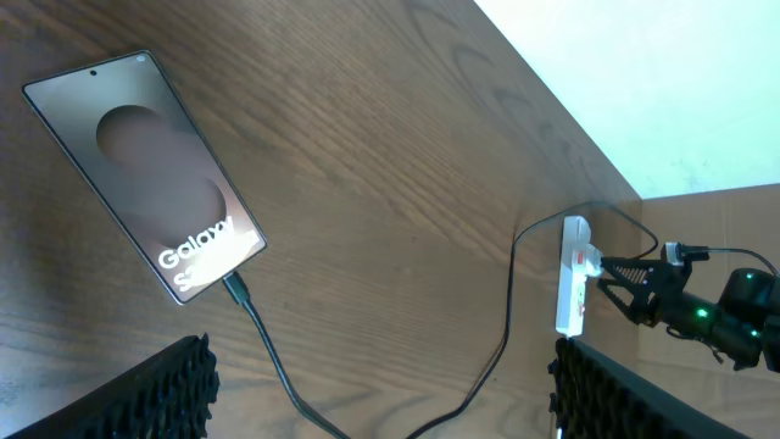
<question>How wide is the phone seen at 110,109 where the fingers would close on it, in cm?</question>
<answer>About 7.9 centimetres.</answer>
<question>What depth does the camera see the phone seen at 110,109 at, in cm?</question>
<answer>About 25.9 centimetres.</answer>
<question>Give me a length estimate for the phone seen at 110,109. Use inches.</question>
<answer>About 6.5 inches.</answer>
